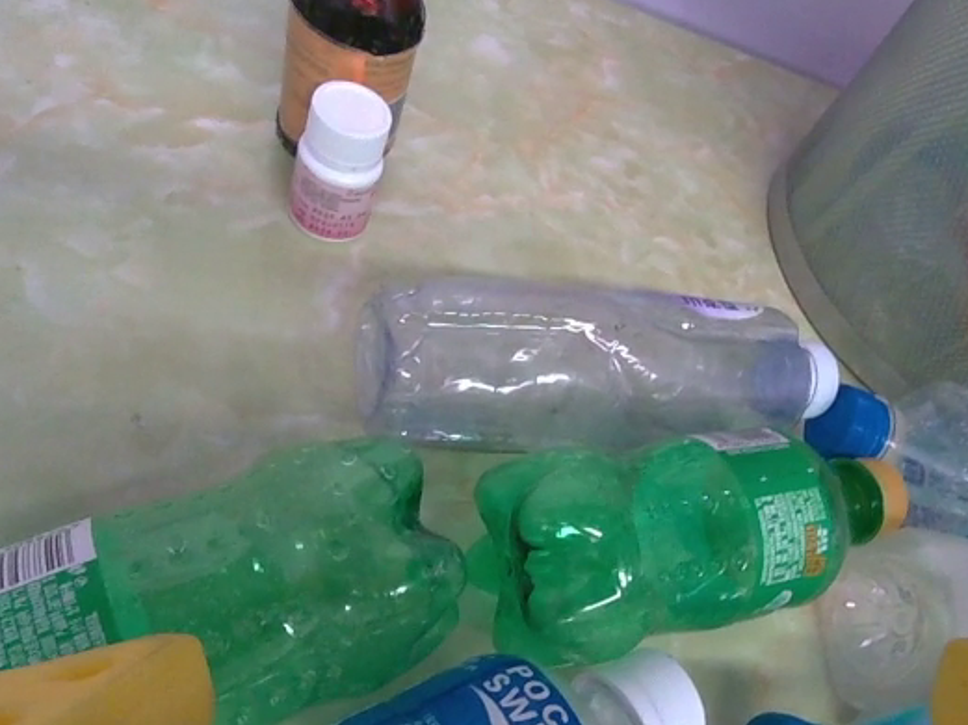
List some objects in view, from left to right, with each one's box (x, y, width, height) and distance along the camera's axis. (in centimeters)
- soda water bottle: [359, 277, 479, 175], 21.0 cm
- green plastic bottle: [472, 429, 435, 237], 19.0 cm
- blue cap bottle: [804, 385, 90, 74], 28.0 cm

